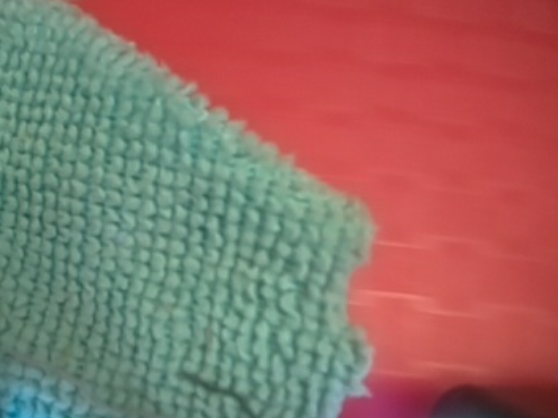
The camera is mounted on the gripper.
> Camera distance of the spot at (489, 59)?
[1] 0.182 meters
[2] 0.102 meters
[2]
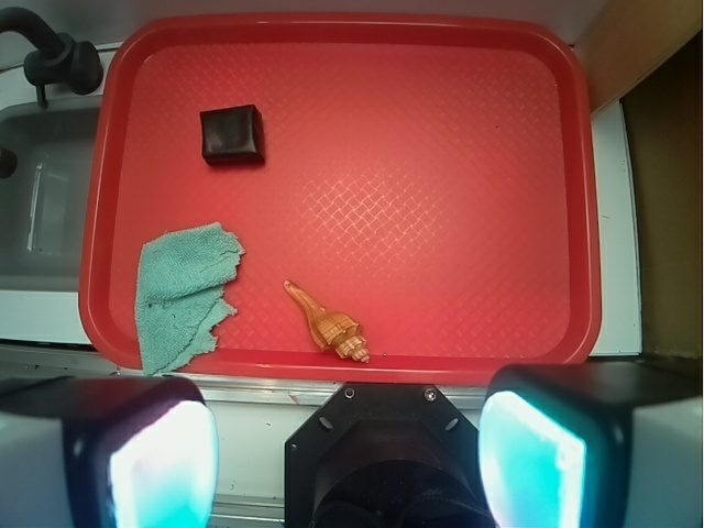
> Camera distance of the spot at (77, 216)?
[1] 0.695 meters
[2] 0.332 meters
[2]
